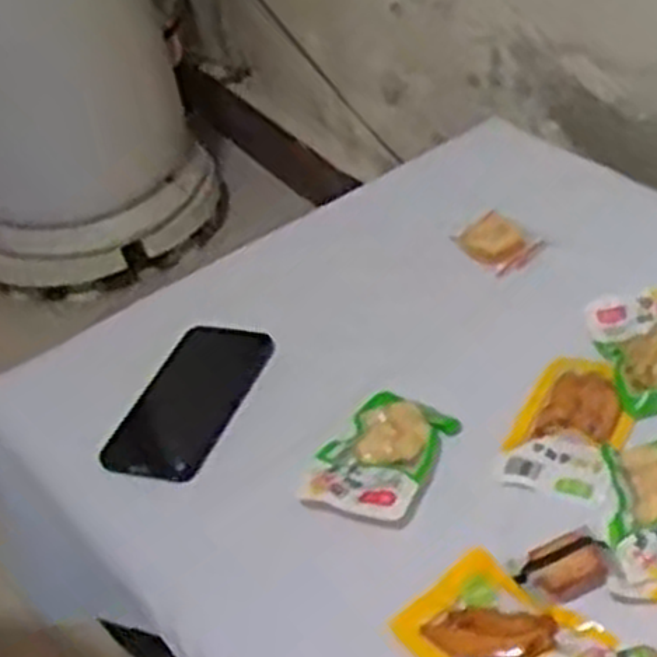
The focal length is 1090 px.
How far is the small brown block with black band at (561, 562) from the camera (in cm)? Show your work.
Edges: (518, 585), (604, 544)
True span across the line of sight ≈ 6.0 cm
Span in the image = √((604 − 518)² + (585 − 544)²) = 95 px
Distance = focal length × true span ÷ span in the image = 1090 × 6.0 ÷ 95 = 68.8 cm
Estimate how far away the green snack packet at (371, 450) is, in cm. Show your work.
Edges: (412, 399), (345, 516)
True span across the line of sight ≈ 9.5 cm
Span in the image = √((412 − 345)² + (516 − 399)²) = 135 px
Distance = focal length × true span ÷ span in the image = 1090 × 9.5 ÷ 135 = 76.7 cm
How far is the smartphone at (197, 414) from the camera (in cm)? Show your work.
Edges: (242, 329), (138, 478)
True span across the line of sight ≈ 13.8 cm
Span in the image = √((242 − 138)² + (478 − 329)²) = 182 px
Distance = focal length × true span ÷ span in the image = 1090 × 13.8 ÷ 182 = 82.6 cm
